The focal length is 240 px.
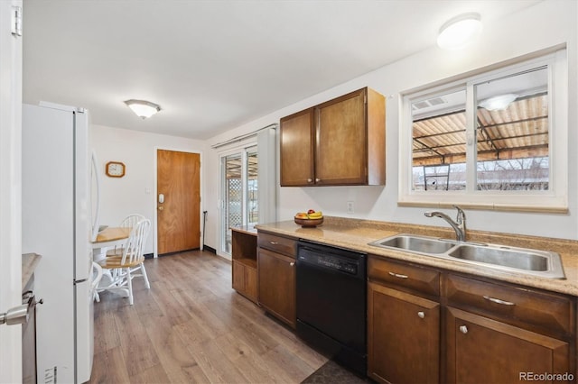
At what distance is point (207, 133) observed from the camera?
457cm

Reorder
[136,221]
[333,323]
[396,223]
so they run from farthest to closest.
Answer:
1. [136,221]
2. [396,223]
3. [333,323]

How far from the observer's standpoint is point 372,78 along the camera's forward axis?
2250 millimetres

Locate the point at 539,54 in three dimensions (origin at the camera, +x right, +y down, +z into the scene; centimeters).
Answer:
(153, -84, 148)

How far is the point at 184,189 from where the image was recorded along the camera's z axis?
15.8ft

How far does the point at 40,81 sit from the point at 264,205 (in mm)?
2619

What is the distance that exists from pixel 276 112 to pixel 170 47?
1639 mm

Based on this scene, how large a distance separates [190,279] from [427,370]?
9.74ft

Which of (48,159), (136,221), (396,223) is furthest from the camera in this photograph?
(136,221)

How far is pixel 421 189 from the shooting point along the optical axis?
204 centimetres

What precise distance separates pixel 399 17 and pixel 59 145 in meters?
2.25

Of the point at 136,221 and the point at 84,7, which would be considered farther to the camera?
the point at 136,221

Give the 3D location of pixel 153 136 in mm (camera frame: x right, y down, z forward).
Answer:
(-2504, -1030, 4477)

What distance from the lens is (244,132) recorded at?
13.0 ft

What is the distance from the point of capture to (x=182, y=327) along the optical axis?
221 centimetres

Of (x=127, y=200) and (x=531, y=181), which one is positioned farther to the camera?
(x=127, y=200)

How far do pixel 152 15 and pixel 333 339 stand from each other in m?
2.48

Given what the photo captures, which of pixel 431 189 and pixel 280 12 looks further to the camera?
pixel 431 189

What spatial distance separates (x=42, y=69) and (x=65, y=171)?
4.79 ft

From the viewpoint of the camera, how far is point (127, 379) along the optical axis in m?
1.61

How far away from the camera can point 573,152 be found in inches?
53.4

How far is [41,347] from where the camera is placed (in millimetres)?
1389

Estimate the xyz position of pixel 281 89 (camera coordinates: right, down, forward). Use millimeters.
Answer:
(-84, -1126, 2652)
